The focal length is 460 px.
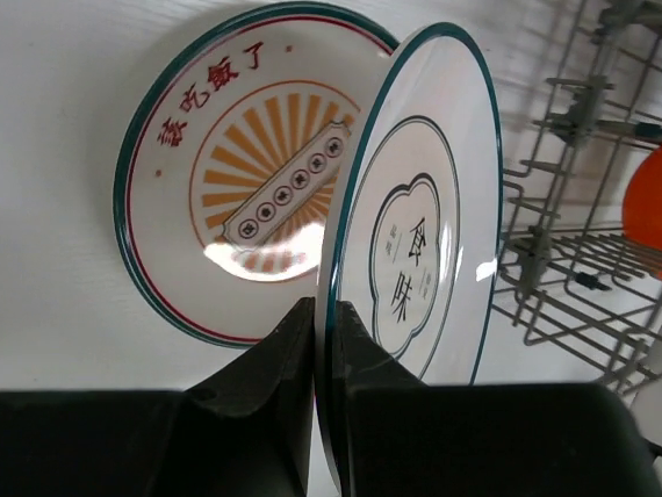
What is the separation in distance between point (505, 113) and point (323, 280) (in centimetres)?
30.3

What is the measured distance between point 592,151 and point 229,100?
0.391 m

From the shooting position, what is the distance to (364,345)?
0.330 ft

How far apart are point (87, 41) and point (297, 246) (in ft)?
0.492

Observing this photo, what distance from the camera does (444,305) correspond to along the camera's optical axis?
0.246 m

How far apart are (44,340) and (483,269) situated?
0.242 meters

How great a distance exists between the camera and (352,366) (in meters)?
0.089

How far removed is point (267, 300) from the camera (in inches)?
11.24

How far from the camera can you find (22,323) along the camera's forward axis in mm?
222

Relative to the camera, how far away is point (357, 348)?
0.324ft

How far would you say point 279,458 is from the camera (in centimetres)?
6.4

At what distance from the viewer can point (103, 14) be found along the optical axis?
193 millimetres

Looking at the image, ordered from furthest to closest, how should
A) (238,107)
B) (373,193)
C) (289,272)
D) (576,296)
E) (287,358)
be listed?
(576,296), (289,272), (238,107), (373,193), (287,358)

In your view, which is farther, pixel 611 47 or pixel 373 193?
pixel 611 47

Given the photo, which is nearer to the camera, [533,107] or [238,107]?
[238,107]

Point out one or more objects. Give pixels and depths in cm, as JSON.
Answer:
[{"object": "sunburst plate", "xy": [222, 184], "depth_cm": 24.5}, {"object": "green-rimmed plate", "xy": [412, 265], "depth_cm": 20.7}]

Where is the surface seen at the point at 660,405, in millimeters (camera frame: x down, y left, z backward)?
(322, -675, -898)

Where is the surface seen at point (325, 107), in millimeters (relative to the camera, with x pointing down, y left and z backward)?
(-80, 3, -260)
